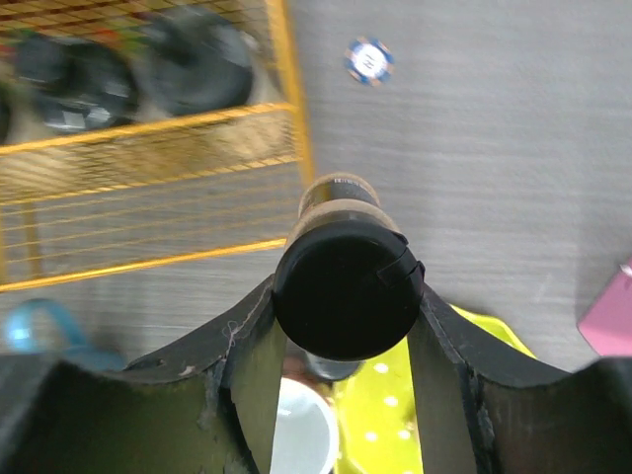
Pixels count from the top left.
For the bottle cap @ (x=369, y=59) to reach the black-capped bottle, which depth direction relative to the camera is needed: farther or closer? closer
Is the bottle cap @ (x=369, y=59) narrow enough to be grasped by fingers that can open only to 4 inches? yes
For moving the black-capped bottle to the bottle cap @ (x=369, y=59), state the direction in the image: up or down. up
